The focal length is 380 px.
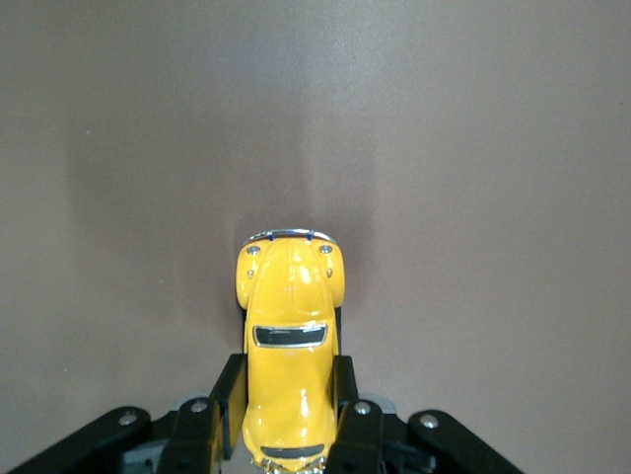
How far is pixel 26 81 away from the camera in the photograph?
16.9 cm

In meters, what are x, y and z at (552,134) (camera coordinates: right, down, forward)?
(0.114, -0.051, 0.184)

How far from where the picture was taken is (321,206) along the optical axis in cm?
18.0

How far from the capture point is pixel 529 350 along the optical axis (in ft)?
0.63

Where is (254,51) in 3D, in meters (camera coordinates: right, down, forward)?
(-0.029, -0.085, 0.174)

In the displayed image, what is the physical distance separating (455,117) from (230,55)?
4.29 inches

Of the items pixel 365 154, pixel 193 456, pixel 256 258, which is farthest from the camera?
pixel 365 154

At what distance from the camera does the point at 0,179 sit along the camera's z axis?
6.72 inches

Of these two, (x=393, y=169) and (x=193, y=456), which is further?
(x=393, y=169)

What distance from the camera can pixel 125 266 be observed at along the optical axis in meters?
0.18

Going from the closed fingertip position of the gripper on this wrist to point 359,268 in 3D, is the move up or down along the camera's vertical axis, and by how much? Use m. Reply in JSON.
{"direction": "up", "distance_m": 0.046}

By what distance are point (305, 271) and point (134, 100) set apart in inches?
4.35

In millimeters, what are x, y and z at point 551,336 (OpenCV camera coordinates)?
(118, 49, 191)

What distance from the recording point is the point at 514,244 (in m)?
0.19

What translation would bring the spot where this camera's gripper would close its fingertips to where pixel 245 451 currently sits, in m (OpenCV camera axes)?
(-0.024, 0.044, 0.021)

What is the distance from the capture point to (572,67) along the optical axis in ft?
0.60

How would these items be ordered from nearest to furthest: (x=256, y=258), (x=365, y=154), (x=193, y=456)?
(x=193, y=456) < (x=256, y=258) < (x=365, y=154)

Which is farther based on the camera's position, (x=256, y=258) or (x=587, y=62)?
(x=587, y=62)

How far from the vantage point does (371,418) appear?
11.2 cm

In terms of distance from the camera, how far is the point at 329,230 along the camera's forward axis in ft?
0.59

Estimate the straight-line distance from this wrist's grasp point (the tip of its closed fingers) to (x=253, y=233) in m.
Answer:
0.07

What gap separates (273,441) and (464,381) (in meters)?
0.10

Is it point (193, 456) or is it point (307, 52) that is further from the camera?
point (307, 52)

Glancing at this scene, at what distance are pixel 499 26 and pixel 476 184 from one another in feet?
0.25

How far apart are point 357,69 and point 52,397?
210mm

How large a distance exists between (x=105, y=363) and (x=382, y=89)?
0.18m

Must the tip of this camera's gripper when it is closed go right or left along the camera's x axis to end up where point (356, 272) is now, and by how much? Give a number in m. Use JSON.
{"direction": "right", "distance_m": 0.029}
